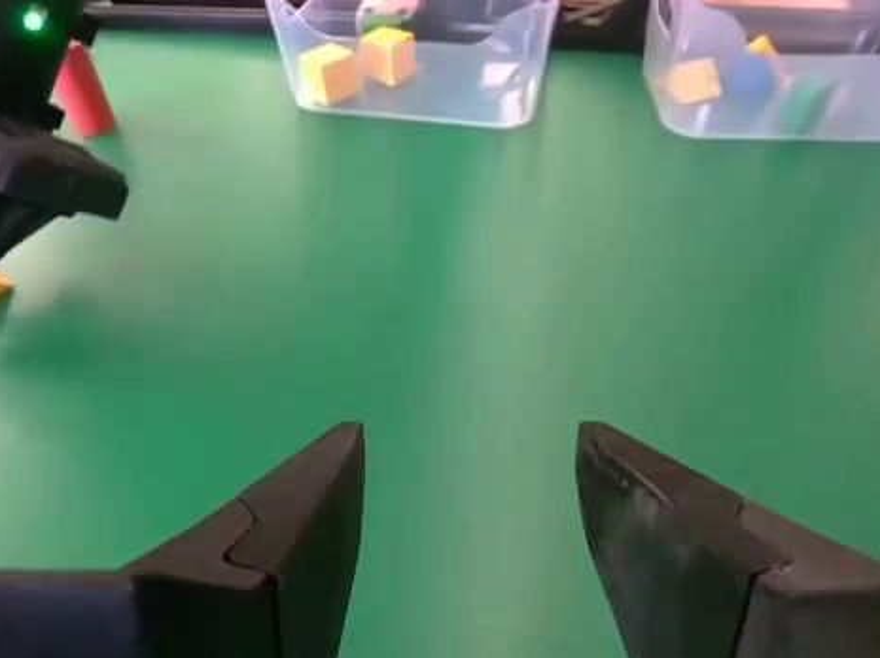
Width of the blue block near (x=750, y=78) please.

3.2 cm

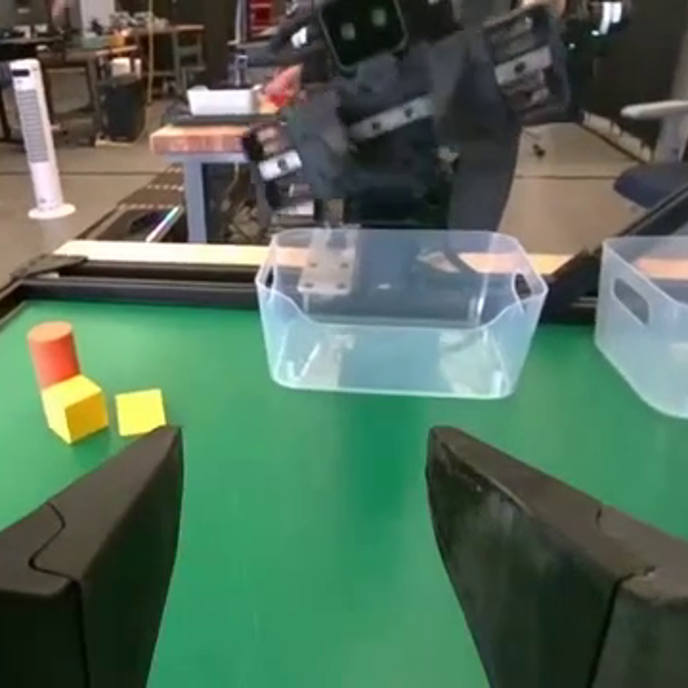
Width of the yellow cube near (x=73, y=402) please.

4.0 cm

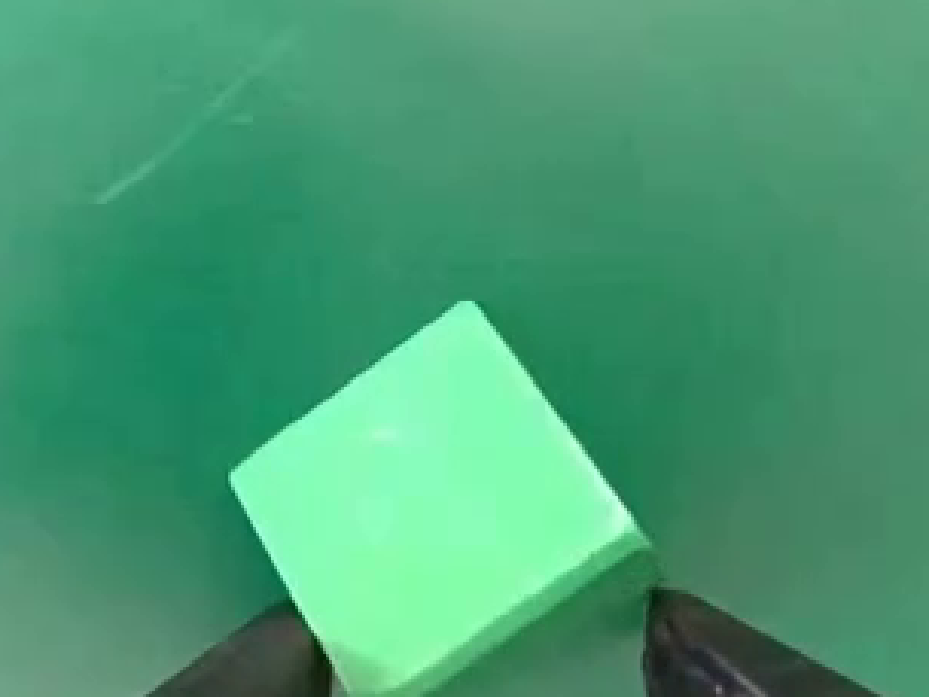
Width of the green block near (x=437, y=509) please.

3.0 cm

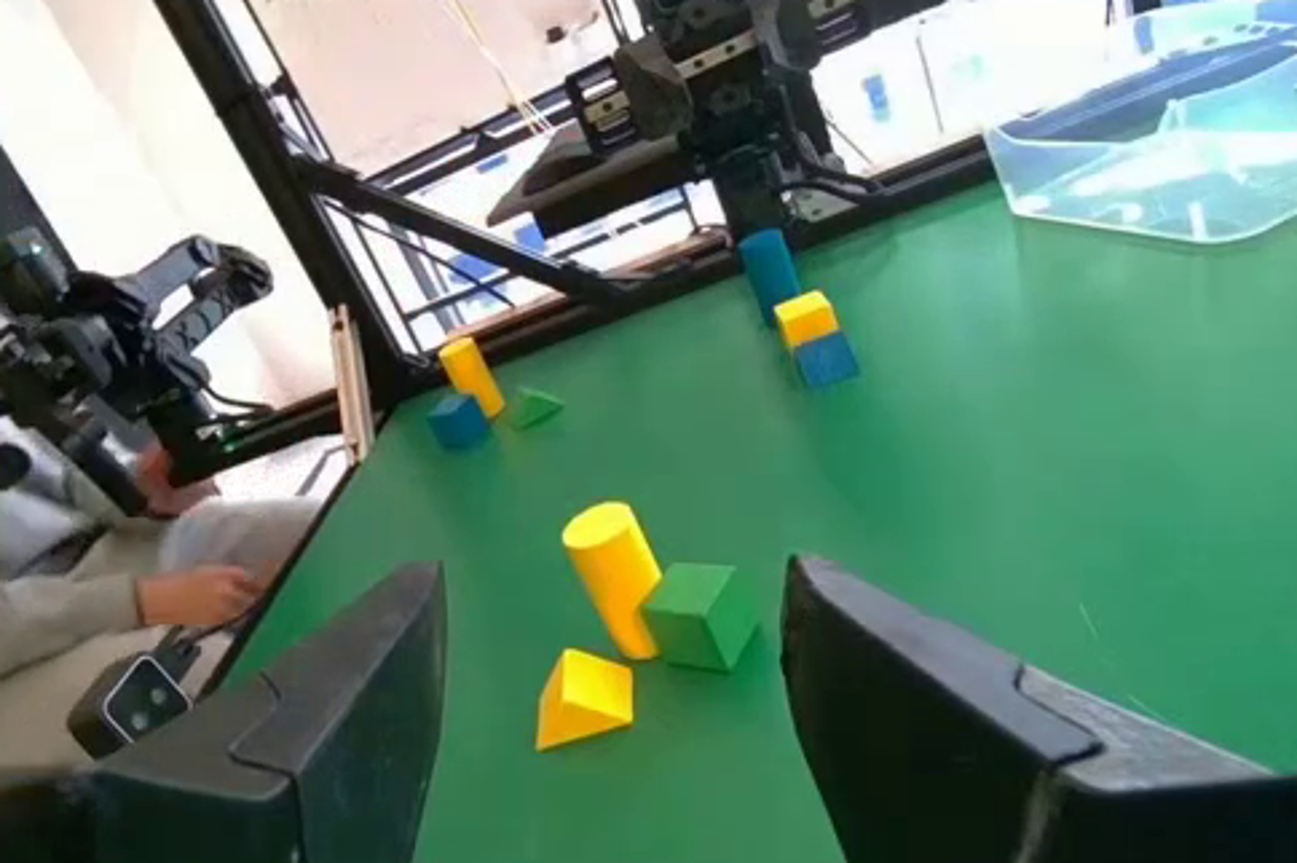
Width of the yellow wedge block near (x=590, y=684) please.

3.6 cm

